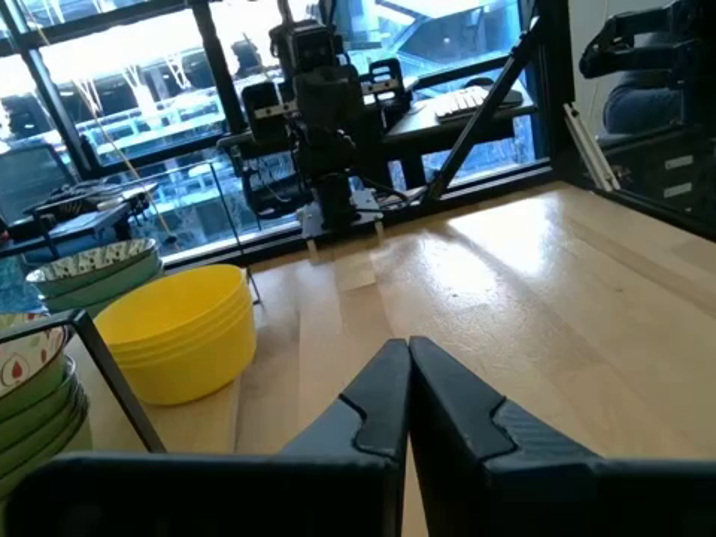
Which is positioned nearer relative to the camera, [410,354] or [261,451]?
[410,354]

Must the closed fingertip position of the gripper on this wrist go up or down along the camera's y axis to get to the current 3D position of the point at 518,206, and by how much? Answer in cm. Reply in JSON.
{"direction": "up", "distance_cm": 11.4}

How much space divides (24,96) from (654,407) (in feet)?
11.597

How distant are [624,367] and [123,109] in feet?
10.673

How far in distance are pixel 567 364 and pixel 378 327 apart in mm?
190

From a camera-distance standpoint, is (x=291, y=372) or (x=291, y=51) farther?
(x=291, y=51)

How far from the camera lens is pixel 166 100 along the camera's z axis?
117.47 inches

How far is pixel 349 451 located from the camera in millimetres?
58

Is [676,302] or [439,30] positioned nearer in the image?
[676,302]

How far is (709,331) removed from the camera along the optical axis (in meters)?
0.369

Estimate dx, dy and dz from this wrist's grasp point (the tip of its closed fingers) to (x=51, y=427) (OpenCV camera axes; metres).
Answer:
(-0.171, 0.063, 0.141)

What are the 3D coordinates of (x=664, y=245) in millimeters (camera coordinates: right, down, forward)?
(329, -25, 510)

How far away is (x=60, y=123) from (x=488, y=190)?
3.044 metres

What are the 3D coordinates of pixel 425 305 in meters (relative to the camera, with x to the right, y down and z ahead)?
(0.073, 0.039, 0.518)

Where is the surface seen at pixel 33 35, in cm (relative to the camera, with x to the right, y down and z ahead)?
(-187.2, -134.7, 278.7)

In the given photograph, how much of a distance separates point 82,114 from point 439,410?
11.352ft

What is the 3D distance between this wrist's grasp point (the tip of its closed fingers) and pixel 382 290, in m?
0.471

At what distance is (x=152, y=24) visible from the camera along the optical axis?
2857mm

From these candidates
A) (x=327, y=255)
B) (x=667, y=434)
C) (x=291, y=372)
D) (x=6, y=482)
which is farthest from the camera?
(x=327, y=255)

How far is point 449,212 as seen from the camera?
2.572 ft

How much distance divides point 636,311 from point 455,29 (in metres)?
3.082

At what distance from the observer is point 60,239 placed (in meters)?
1.890

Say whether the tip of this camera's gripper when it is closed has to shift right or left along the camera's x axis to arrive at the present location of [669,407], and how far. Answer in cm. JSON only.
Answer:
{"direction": "right", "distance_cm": 19.3}

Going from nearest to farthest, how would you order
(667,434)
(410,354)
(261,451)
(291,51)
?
1. (410,354)
2. (667,434)
3. (261,451)
4. (291,51)

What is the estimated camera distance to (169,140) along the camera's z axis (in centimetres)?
304.9

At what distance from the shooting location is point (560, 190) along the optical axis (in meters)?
0.756

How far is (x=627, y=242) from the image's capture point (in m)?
0.537
